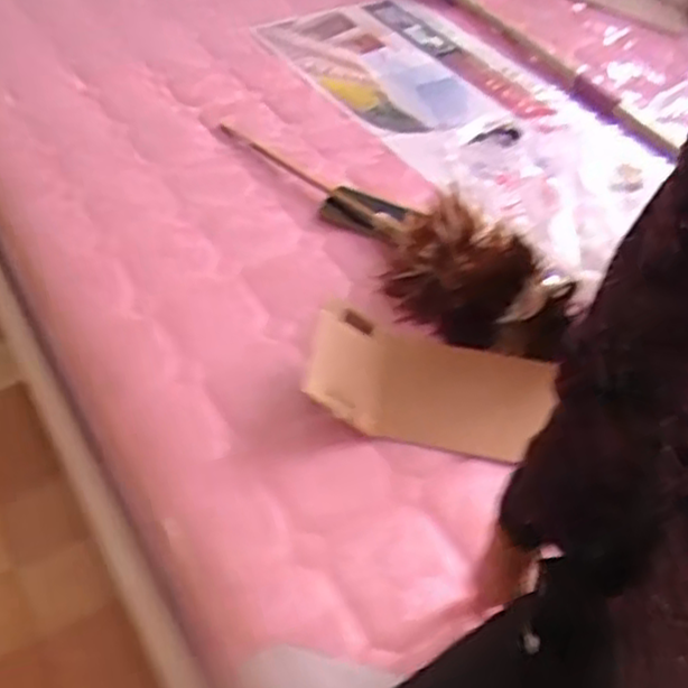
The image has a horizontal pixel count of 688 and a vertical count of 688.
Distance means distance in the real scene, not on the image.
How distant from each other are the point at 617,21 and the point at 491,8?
0.822 ft

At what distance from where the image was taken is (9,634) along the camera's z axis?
3.840 ft

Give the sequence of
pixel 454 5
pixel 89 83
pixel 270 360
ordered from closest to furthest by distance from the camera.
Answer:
pixel 270 360
pixel 89 83
pixel 454 5

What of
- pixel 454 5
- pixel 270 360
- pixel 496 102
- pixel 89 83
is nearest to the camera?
pixel 270 360

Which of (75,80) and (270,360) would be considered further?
(75,80)

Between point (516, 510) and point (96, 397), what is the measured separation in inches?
20.22

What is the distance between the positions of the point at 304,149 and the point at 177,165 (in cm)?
19.3

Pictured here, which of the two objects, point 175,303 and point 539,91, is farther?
point 539,91

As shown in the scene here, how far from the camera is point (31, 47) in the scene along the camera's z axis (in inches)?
43.66

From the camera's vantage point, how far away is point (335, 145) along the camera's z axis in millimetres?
1176

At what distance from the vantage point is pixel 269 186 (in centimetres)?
108.3

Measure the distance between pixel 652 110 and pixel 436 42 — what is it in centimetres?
38.6

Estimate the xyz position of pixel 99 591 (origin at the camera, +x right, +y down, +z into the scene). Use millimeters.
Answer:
(-374, 376, 1218)

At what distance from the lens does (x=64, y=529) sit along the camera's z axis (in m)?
1.241

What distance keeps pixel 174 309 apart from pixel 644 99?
35.23 inches

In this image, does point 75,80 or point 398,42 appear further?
point 398,42

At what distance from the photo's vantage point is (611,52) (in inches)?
57.49

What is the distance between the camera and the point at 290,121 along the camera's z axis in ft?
3.963

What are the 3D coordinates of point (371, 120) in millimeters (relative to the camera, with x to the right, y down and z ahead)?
(42, -347, 1220)

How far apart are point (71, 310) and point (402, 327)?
0.394 meters

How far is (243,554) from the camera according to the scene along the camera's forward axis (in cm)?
75.1

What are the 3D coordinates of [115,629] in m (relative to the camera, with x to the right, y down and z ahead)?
(-0.327, 0.407, 1.148)

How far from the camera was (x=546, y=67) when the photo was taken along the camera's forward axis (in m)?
1.407
